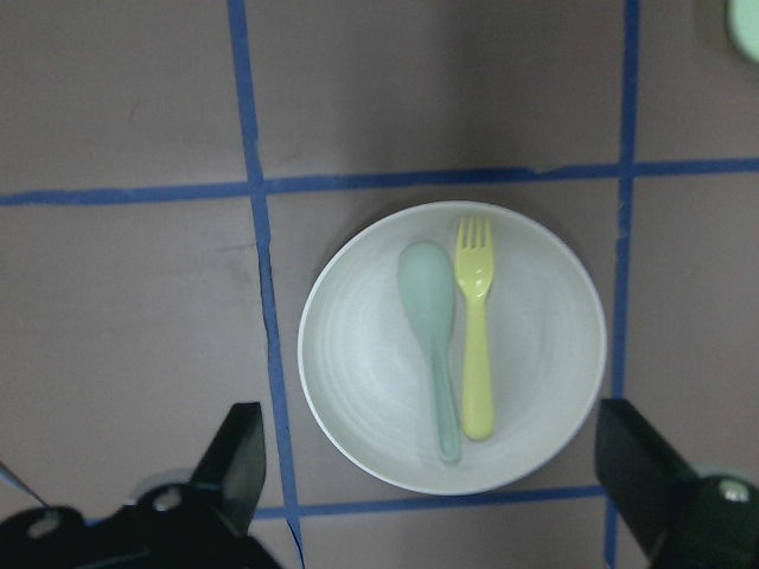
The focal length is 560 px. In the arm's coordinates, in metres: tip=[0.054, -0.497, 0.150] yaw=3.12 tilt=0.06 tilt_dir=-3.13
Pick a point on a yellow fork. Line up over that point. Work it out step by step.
Yellow fork: pixel (472, 242)
Going straight down, the gripper lands at: (394, 273)
Error right in the picture ≈ 0.052 m
Error up in the picture ≈ 0.021 m
Picture right, in the arm's axes = (cos(yaw), sin(yaw)) = (cos(3.12), sin(3.12)) = (-1.000, 0.022)
Picture up, in the arm's axes = (-sin(yaw), cos(yaw)) = (-0.022, -1.000)
Move = error right · picture right + error up · picture up = 0.052 · (-1.000, 0.022) + 0.021 · (-0.022, -1.000) = (-0.052, -0.020) m
Target = tip + move = (0.054, -0.497) + (-0.052, -0.020) = (0.002, -0.517) m
Length of the move = √((-0.052)² + (-0.020)²) = 0.056 m
Lined up before moving (within 0.02 m)? 0.056 ≥ 0.02, so no
